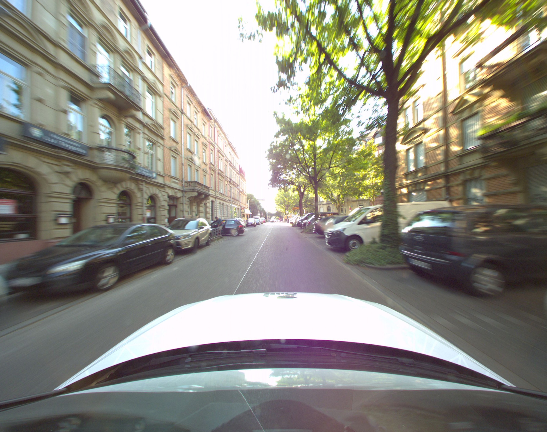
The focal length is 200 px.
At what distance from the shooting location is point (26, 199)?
8.30 m

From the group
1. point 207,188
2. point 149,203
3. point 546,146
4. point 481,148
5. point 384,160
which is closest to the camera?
point 384,160

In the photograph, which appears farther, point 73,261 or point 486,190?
point 486,190

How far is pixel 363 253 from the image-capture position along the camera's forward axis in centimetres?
645

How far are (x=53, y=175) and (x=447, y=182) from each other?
66.5ft

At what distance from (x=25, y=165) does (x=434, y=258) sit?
1326 centimetres

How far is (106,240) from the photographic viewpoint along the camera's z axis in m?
6.12

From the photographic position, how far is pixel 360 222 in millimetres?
8273

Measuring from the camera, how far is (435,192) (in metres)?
13.6

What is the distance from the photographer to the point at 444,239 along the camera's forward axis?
12.5 ft

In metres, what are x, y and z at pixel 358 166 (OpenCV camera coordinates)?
(7.21, -4.19, 18.14)

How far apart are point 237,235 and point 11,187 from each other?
12228 millimetres

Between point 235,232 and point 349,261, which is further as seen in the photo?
point 235,232

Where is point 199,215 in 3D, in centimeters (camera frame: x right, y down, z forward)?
(-908, 3, 2394)

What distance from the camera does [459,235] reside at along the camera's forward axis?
369 cm

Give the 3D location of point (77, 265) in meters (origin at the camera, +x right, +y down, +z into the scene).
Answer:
(-4.15, 1.04, 4.24)

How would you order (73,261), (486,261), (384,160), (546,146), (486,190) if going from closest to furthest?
(486,261) < (73,261) < (384,160) < (546,146) < (486,190)

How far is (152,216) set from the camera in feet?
53.1

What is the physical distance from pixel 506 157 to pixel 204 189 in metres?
23.0

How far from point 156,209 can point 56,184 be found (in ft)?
24.6

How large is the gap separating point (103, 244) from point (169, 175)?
1429cm

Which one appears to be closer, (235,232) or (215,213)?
(235,232)

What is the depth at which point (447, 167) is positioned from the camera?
41.5ft
